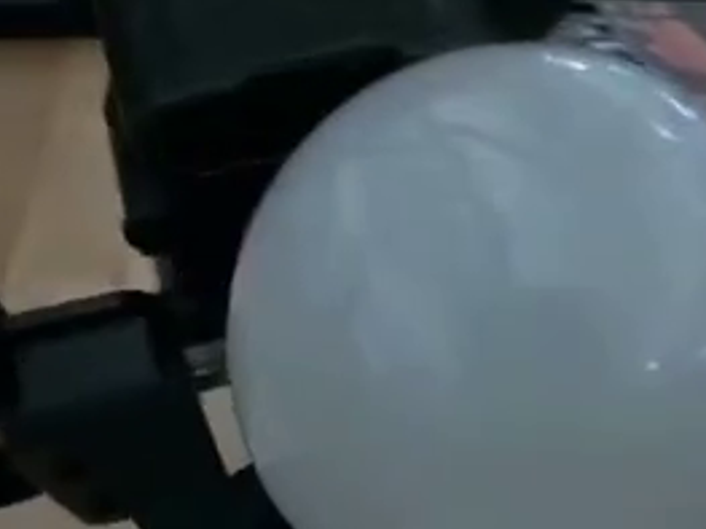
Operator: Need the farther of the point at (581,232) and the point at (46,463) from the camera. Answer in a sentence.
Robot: It's the point at (46,463).
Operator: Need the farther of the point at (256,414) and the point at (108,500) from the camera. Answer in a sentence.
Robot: It's the point at (108,500).
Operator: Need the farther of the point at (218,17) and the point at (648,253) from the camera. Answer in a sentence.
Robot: It's the point at (218,17).
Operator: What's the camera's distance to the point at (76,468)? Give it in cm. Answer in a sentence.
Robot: Its depth is about 14.1 cm.
